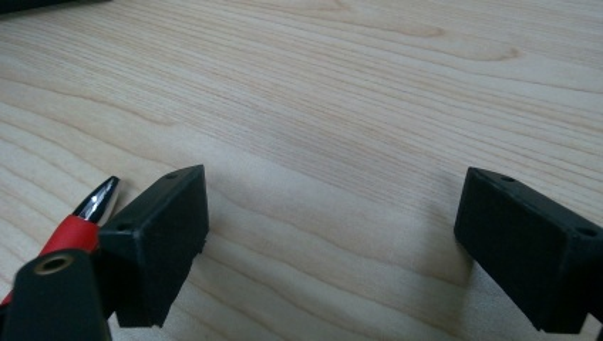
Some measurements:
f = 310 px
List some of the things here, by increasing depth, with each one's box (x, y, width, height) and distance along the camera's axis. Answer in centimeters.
black plastic object: [1, 249, 110, 92]; 4.7 cm
black plastic object: [97, 165, 111, 162]; 6.0 cm
black plastic object: [455, 168, 148, 166]; 6.5 cm
red pen: [40, 176, 79, 80]; 9.0 cm

